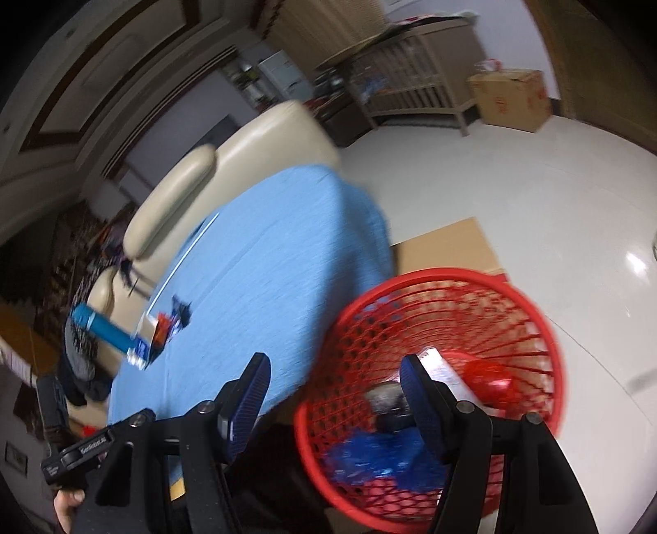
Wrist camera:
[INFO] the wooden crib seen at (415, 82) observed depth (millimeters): 1280
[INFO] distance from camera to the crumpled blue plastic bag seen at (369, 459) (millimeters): 180
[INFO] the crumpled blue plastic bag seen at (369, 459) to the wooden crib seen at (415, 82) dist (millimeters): 2039
